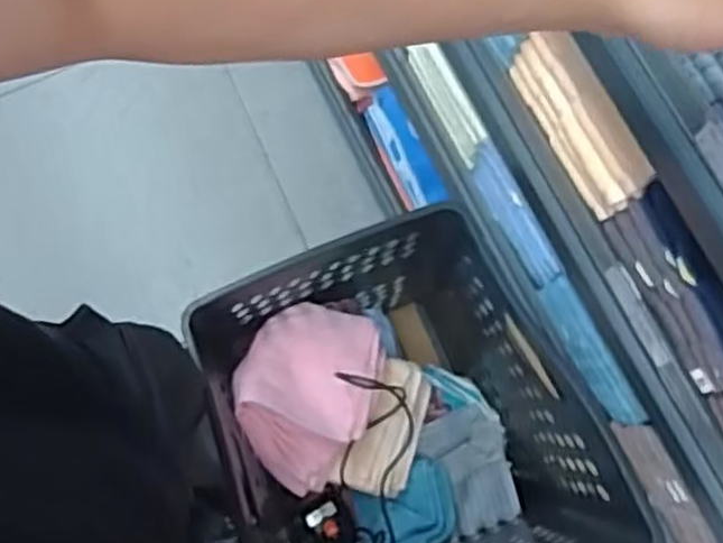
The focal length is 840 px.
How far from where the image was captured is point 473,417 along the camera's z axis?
1.29 m

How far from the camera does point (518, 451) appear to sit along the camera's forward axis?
1268 millimetres

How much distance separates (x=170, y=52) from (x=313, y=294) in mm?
821

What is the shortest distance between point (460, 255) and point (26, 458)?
0.92 m

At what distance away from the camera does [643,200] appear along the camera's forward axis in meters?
0.75

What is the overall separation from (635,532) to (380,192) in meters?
0.83

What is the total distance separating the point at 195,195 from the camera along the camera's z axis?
176.4 centimetres

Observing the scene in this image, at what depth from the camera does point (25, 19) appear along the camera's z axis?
0.34 metres

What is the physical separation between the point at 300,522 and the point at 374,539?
0.455 ft

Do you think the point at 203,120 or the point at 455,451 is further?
the point at 203,120

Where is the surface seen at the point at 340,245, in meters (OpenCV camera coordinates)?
(-0.028, -0.034, 1.078)

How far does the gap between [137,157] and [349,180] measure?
1.578 feet

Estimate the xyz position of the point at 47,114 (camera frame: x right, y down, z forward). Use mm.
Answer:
(-672, -335, 1756)

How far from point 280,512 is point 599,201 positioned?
67.0 cm

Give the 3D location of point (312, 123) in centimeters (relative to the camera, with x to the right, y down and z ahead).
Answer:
(-10.1, -29.9, 168.7)

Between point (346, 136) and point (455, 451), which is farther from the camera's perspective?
point (346, 136)

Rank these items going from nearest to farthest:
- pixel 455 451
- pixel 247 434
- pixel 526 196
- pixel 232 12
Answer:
pixel 232 12 < pixel 526 196 < pixel 247 434 < pixel 455 451

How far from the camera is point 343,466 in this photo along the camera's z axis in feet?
3.84

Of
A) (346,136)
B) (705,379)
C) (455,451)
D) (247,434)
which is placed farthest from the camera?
(346,136)

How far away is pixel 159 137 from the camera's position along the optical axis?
1.78 metres

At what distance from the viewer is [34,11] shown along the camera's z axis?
1.100 feet

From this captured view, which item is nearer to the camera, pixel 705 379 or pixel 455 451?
pixel 705 379

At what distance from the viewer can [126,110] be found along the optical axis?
1.78 metres
